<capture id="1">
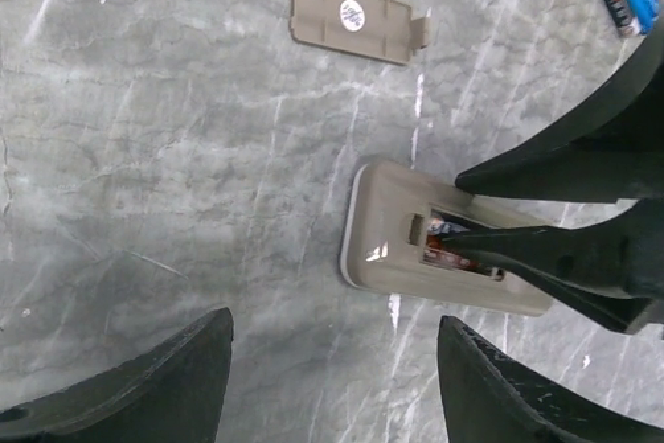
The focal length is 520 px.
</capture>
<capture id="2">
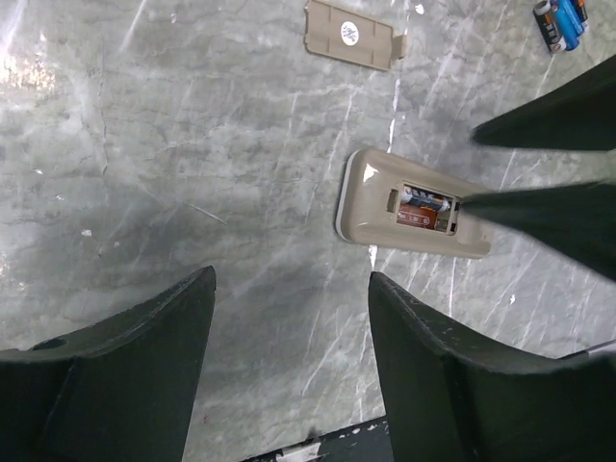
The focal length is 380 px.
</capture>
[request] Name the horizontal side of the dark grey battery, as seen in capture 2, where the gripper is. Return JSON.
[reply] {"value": "left"}
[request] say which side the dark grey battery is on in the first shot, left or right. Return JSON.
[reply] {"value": "right"}
